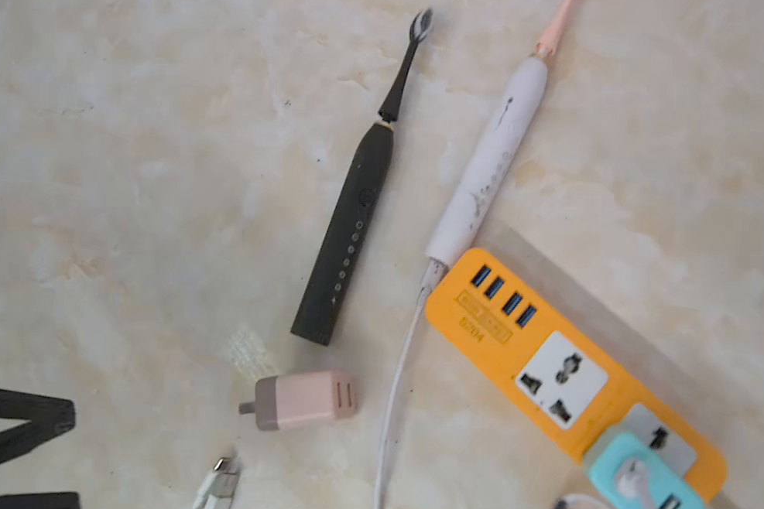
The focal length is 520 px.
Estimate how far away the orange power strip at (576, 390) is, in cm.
25.2
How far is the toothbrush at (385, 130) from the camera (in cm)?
32.4
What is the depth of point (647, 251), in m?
0.295
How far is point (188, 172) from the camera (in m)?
0.379
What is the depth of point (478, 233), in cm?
31.9
